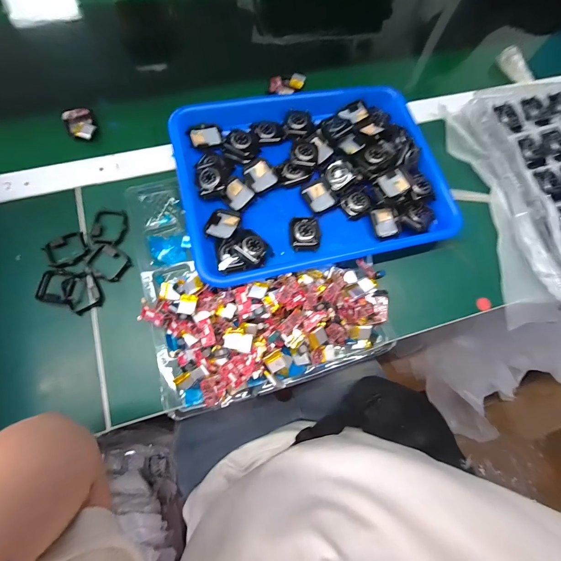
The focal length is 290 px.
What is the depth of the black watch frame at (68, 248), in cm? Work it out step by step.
Opposite edges: (47, 260), (86, 243)
True size ≈ 5.0 cm
Size in the image = √((86 - 47)² + (260 - 243)²) = 43 px
Depth = focal length · true size / size in the image = 290 · 5.0 / 43 = 33.7 cm
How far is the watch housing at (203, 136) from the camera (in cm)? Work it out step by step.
Opposite edges: (189, 137), (223, 137)
True size ≈ 4.4 cm
Size in the image = 223 - 189 = 34 px
Depth = focal length · true size / size in the image = 290 · 4.4 / 34 = 37.5 cm
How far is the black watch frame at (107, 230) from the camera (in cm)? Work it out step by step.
Opposite edges: (90, 229), (129, 228)
True size ≈ 4.6 cm
Size in the image = √((129 - 90)² + (229 - 228)²) = 39 px
Depth = focal length · true size / size in the image = 290 · 4.6 / 39 = 34.2 cm
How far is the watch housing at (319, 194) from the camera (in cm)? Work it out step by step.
Opposite edges: (309, 183), (327, 211)
True size ≈ 4.2 cm
Size in the image = √((327 - 309)² + (211 - 183)²) = 33 px
Depth = focal length · true size / size in the image = 290 · 4.2 / 33 = 36.9 cm
